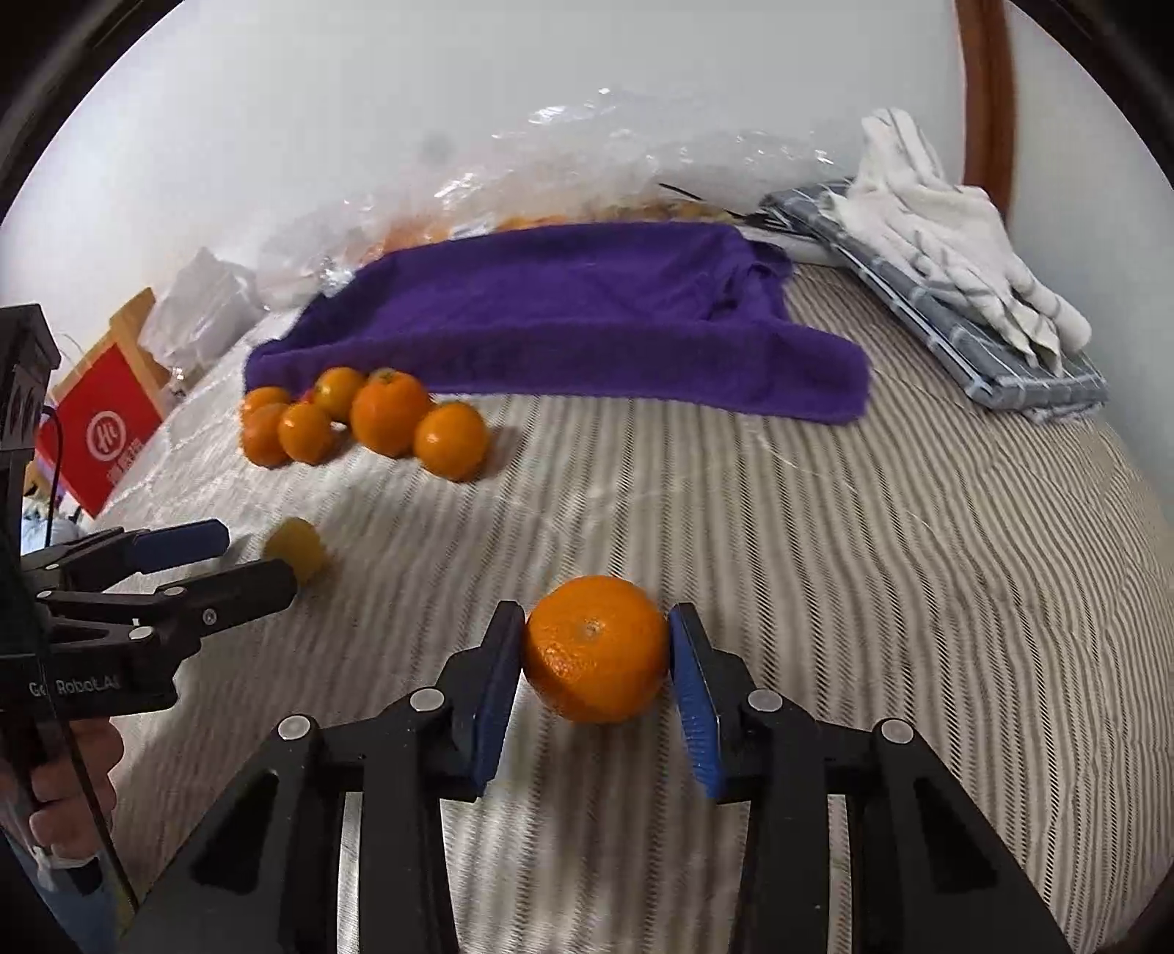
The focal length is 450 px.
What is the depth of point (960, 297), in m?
0.207
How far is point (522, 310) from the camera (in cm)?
29.0
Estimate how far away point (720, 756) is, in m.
0.065
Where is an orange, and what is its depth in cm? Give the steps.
Pixel: (596, 648)
Opposite edges: (524, 650), (668, 650)
Apparent size = 668 - 524 = 144 px
Actual size ≈ 3.4 cm
Depth = focal length · actual size / apparent size = 450 · 3.4 / 144 = 10.6 cm
